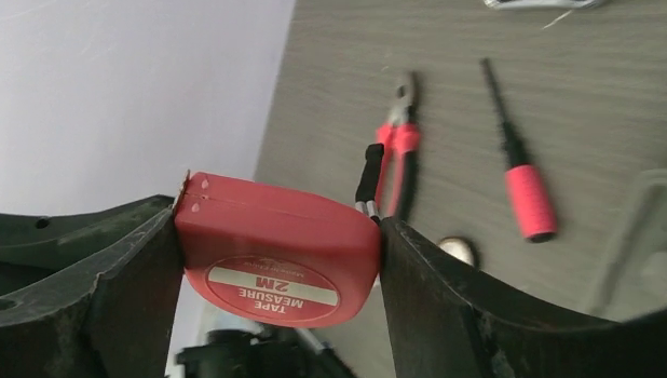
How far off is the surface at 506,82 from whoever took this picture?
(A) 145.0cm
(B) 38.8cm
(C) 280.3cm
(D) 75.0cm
(B)
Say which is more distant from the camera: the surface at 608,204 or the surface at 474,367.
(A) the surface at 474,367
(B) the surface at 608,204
(B)
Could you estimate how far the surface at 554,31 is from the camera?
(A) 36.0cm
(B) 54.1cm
(A)
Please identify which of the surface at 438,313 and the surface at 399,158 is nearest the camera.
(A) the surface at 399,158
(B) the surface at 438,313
(B)
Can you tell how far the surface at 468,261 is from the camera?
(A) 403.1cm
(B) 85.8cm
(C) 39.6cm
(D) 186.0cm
(C)
